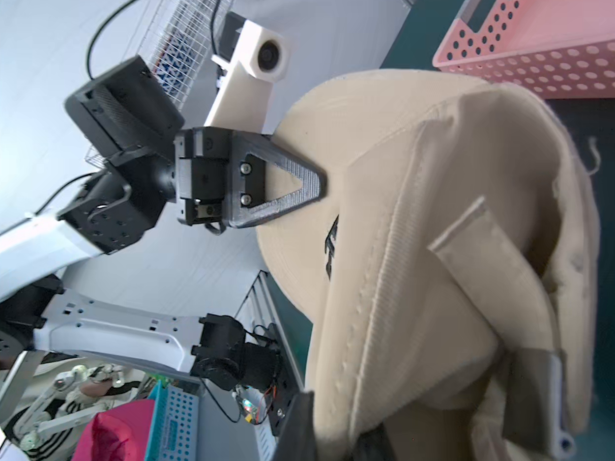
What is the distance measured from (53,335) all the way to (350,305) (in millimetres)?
478

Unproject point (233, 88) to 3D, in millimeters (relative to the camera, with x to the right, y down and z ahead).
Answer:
(-50, -91, 229)

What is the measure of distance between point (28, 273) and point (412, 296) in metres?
0.431

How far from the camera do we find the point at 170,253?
77.7 centimetres

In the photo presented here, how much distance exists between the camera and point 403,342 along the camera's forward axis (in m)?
0.085

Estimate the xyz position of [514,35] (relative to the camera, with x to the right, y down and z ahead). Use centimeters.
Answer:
(27.4, -24.0, 41.8)

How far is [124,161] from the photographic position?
0.938 ft

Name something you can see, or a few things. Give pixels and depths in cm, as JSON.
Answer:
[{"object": "back strap", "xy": [486, 254], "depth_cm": 9.2}]

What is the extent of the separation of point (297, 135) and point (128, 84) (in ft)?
0.474

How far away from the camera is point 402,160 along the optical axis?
3.56 inches

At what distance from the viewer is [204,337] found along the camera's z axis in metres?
0.500

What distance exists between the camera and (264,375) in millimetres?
543

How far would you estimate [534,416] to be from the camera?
0.300 feet

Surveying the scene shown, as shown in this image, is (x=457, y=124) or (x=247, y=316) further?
(x=247, y=316)

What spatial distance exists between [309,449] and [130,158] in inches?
10.92

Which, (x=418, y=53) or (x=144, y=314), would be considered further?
(x=418, y=53)

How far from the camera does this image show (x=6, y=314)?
402 mm

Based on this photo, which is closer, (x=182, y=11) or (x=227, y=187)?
(x=227, y=187)
